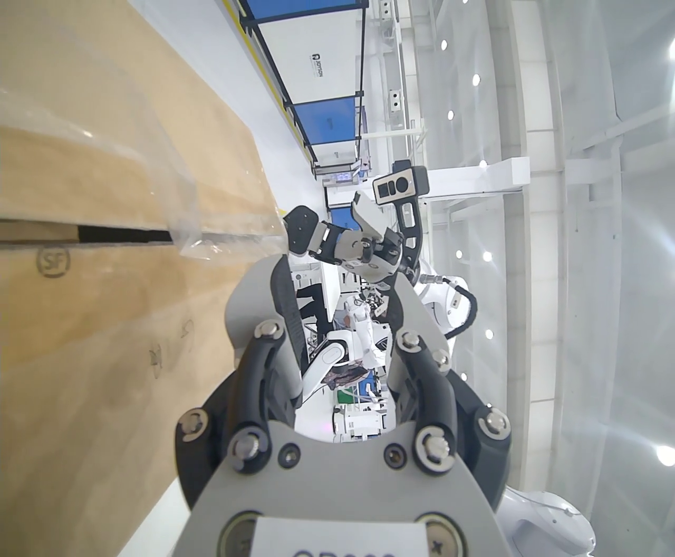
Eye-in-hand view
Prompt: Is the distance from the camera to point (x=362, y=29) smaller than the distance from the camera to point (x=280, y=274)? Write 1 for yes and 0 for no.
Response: 0

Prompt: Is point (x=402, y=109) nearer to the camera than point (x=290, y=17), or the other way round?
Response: point (x=290, y=17)

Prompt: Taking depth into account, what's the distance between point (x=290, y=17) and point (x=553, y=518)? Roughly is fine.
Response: approx. 11ft

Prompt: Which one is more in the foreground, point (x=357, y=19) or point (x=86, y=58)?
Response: point (x=86, y=58)

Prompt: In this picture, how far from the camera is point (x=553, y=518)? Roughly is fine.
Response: approx. 1ft

